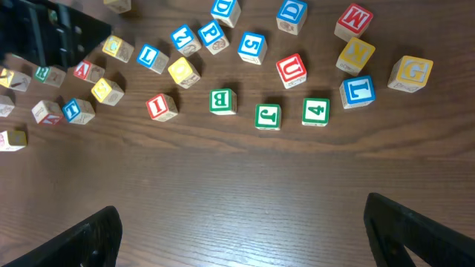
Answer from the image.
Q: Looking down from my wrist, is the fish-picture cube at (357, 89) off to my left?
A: no
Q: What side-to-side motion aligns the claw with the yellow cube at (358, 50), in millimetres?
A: 144 millimetres to the right
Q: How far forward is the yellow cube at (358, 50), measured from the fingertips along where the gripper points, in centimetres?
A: 22.6 centimetres
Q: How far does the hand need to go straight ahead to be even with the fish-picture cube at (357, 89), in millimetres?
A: 204 millimetres
